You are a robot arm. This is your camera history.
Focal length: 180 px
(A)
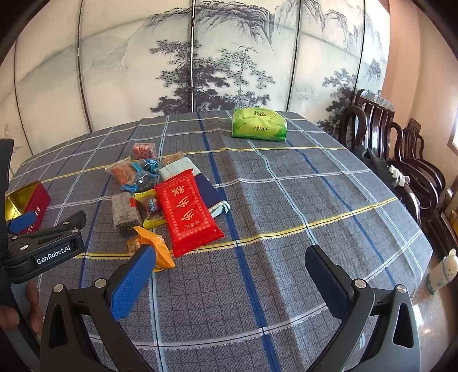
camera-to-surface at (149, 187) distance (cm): 25
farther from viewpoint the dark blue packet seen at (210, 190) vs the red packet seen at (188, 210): dark blue packet
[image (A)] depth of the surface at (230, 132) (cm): 45
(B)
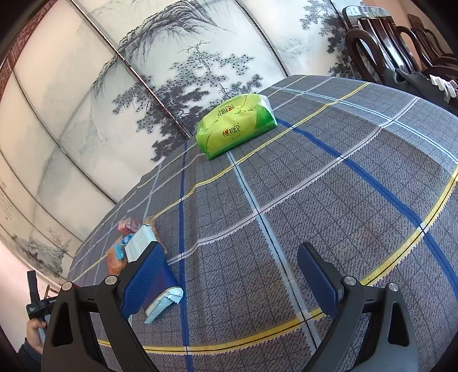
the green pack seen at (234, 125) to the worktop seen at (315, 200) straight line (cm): 18
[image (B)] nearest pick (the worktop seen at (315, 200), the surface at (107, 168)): worktop seen at (315, 200)
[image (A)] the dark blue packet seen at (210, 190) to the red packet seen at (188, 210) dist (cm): 5
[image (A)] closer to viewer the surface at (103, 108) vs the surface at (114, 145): surface at (114, 145)
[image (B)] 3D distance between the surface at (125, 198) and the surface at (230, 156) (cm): 45
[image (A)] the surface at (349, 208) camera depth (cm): 26
